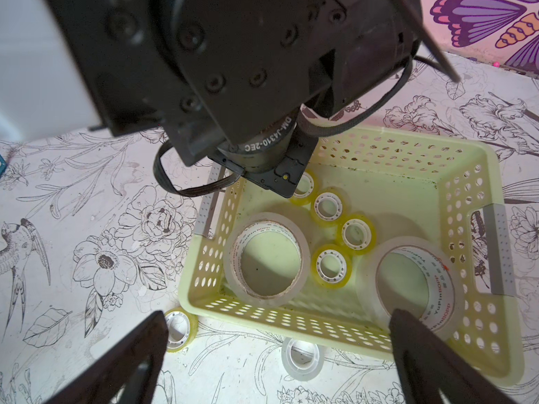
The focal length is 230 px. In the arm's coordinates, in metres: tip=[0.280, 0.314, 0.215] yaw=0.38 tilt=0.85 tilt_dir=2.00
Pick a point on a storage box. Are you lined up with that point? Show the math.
Storage box: at (474, 161)
Where the gripper would land if lowered straight down: (288, 305)
Gap right in the image ≈ 0.212 m
Gap up in the image ≈ 0.143 m
Image right, in the arm's axes = (cos(yaw), sin(yaw)) = (cos(0.38), sin(0.38)) = (0.929, 0.371)
Image up, in the arm's axes = (-sin(yaw), cos(yaw)) = (-0.371, 0.929)
Move = gap right × image right + gap up × image up = 0.212 × (0.929, 0.371) + 0.143 × (-0.371, 0.929) = (0.144, 0.211) m
Goal = tip + move = (0.280, 0.314) + (0.144, 0.211) = (0.424, 0.525) m
Length of the move = √(0.144² + 0.211²) = 0.255 m
Lined up (within 0.02 m)? 0.255 ≥ 0.02, so no
